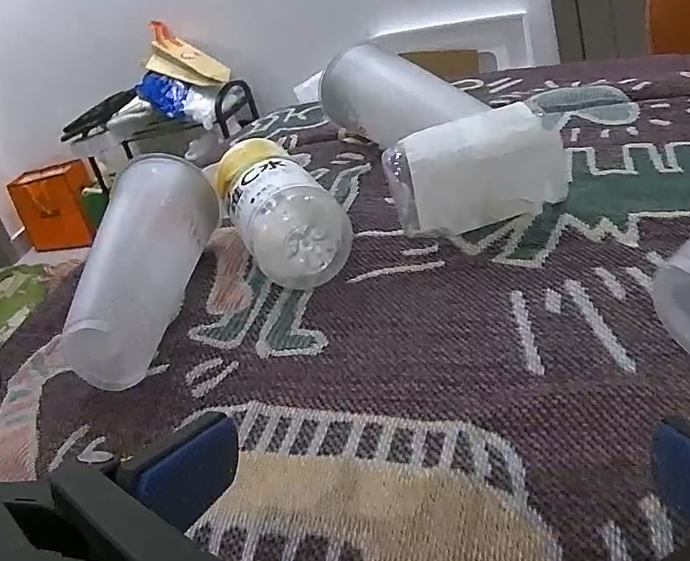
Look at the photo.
### Pixel (477,3) — depth? Measure in mm.
Approximately 1720 millimeters

### Distance of pixel (301,196) from the lens? Measure in mm.
Approximately 385 millimeters

### How far is pixel (689,252) away from pixel (162,211)? Measure in mm.
Approximately 312 millimeters

### Camera distance of pixel (585,24)? Measure in mm.
Approximately 1648 millimeters

### is pixel (367,49) more distant from the lens than pixel (162,211)
Return a boolean.
True

